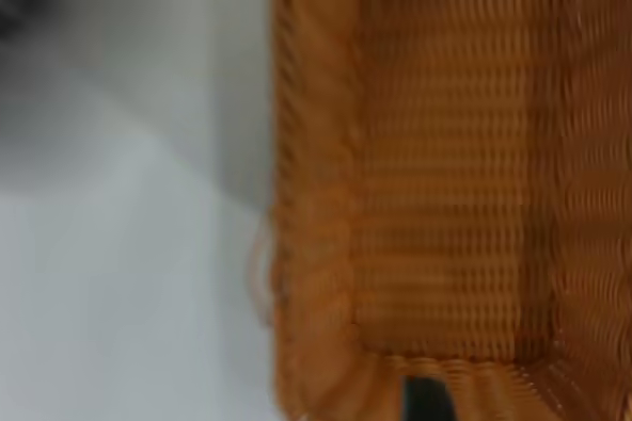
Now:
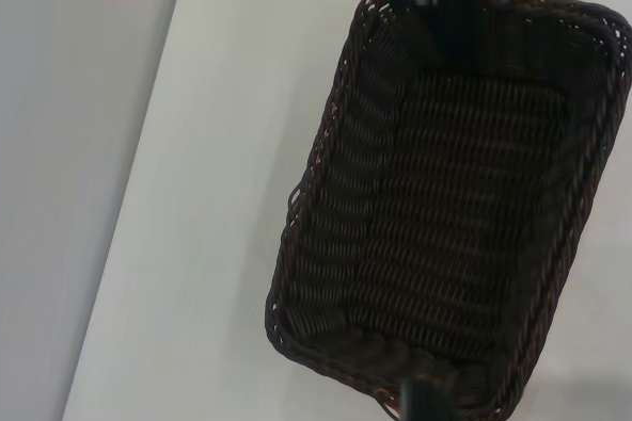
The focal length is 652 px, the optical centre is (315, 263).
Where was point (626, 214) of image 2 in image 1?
out of view
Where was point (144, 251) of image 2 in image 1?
[1, 268]
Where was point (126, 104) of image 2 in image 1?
out of view
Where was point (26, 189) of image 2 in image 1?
out of view
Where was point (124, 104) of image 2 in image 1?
out of view
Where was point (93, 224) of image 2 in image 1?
out of view
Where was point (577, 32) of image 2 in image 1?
out of view
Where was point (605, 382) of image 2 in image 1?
out of view
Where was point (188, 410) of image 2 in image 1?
out of view
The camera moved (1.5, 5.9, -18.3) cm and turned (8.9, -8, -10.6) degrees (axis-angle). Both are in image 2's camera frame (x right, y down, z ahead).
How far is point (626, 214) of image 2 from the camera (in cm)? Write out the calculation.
In image 1: out of view, so can't triangulate
Estimated depth ≈ 55.3 cm
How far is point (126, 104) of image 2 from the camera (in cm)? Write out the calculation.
In image 1: out of view, so can't triangulate
Estimated depth ≈ 70.2 cm
